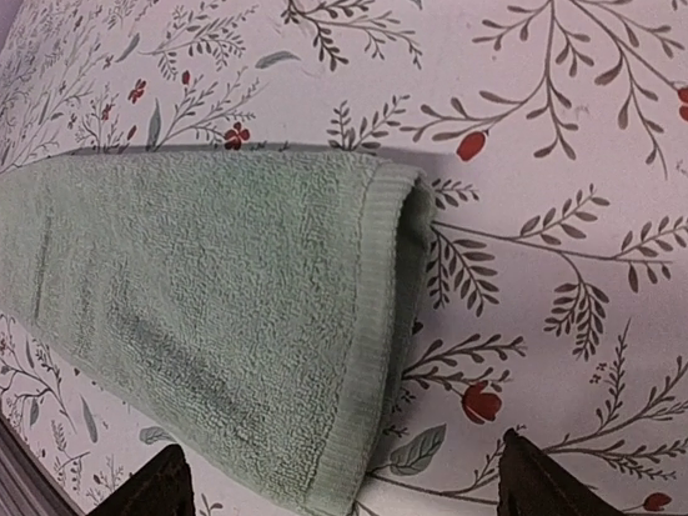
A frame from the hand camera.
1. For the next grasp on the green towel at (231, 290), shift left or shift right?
left
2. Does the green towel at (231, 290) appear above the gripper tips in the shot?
yes
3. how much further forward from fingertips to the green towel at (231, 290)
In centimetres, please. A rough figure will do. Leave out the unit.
7
